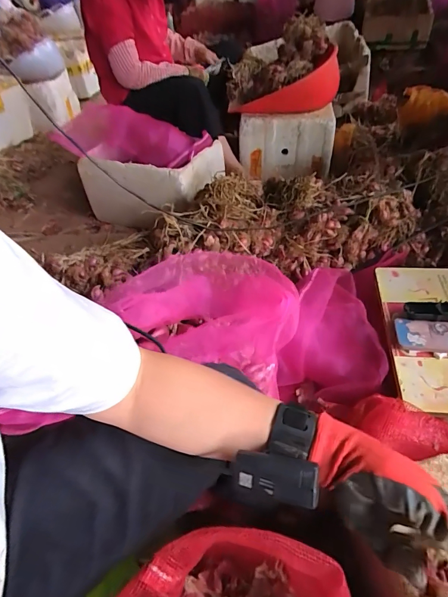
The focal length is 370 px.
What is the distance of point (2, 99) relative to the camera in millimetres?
1848

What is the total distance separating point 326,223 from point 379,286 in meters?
0.23

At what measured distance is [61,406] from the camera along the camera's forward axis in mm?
304

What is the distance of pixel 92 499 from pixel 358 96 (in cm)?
200.9

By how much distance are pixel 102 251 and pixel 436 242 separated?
1016 mm

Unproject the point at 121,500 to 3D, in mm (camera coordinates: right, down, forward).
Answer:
(-105, 207, 381)

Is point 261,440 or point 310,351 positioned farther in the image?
point 310,351

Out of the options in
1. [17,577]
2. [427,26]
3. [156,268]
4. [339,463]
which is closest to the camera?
[339,463]

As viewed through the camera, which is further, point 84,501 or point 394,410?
point 394,410

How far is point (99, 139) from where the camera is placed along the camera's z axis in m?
1.39

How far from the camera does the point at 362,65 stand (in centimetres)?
170.4

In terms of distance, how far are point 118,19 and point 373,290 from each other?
4.123 feet

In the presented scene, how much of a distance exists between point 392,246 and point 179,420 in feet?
2.92

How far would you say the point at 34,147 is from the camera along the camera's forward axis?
1.97 metres

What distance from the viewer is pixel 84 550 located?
37.5cm

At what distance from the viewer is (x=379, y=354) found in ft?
2.53

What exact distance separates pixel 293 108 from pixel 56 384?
1.49 meters

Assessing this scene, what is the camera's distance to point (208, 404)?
1.119ft

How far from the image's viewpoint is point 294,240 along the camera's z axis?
105.0 centimetres

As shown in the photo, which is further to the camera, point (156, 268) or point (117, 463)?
point (156, 268)

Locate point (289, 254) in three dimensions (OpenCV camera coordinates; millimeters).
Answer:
(186, -125, 1056)

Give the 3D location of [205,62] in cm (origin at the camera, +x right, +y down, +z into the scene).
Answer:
(-7.9, -98.6, 155.2)

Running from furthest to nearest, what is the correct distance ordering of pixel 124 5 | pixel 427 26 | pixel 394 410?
pixel 427 26 > pixel 124 5 > pixel 394 410
